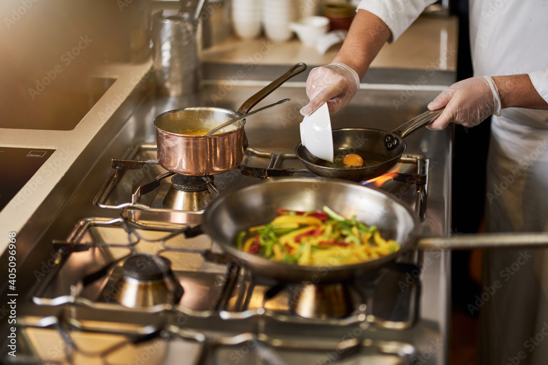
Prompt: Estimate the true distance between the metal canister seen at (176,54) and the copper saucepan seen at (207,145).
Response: Close to 0.48 metres.

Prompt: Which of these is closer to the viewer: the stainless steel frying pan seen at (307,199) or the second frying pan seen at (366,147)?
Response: The stainless steel frying pan.

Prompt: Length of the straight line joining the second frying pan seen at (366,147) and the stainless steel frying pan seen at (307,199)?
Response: It comes to 0.25 metres.

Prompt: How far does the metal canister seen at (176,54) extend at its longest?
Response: That's around 0.17 metres.

